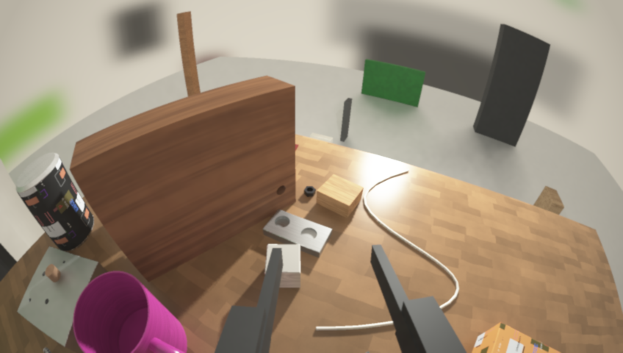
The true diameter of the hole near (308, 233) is 0.017 metres.
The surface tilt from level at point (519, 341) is 0 degrees.
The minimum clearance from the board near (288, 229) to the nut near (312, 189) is 0.042 metres.
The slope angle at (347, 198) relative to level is 0 degrees.
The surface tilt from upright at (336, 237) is 90 degrees.
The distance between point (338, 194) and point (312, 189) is 0.041 metres.
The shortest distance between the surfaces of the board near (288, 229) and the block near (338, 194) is 0.031 metres.
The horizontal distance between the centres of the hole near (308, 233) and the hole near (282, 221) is 0.033 metres.
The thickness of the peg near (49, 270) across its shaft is 0.016 metres.
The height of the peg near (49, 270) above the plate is 0.012 metres.
